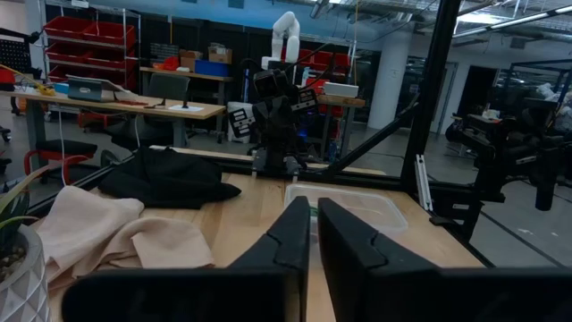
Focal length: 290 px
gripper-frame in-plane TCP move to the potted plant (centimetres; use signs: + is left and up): (17, -9)
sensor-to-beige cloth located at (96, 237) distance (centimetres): 36
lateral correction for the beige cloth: left
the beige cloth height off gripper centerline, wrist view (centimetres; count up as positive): -15
